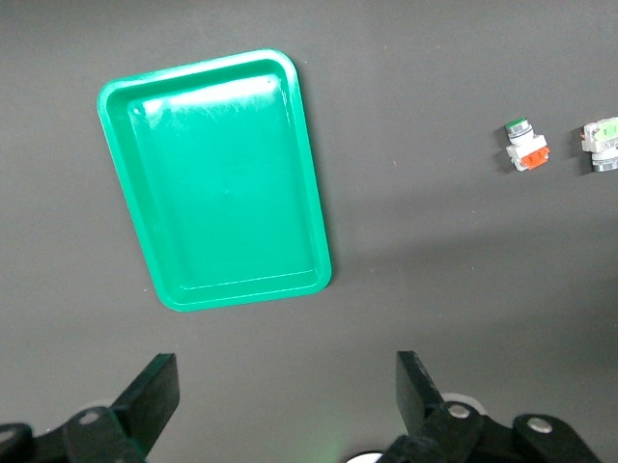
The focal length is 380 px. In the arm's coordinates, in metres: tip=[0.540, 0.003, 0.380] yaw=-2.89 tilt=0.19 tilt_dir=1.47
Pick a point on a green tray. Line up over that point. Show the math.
Green tray: at (207, 137)
Spot straight below the gripper: (321, 211)
Error right in the picture ≈ -0.158 m
Error up in the picture ≈ 0.101 m
Picture right, in the arm's axes = (cos(yaw), sin(yaw)) = (cos(-2.89), sin(-2.89)) = (-0.969, -0.249)
Picture up, in the arm's axes = (-sin(yaw), cos(yaw)) = (0.249, -0.969)
Move = error right · picture right + error up · picture up = -0.158 · (-0.969, -0.249) + 0.101 · (0.249, -0.969) = (0.178, -0.059) m
Target = tip + move = (0.540, 0.003) + (0.178, -0.059) = (0.718, -0.056) m
Distance to move = √(0.178² + (-0.059)²) = 0.188 m
Lined up before the move (within 0.02 m)? 0.188 ≥ 0.02, so no
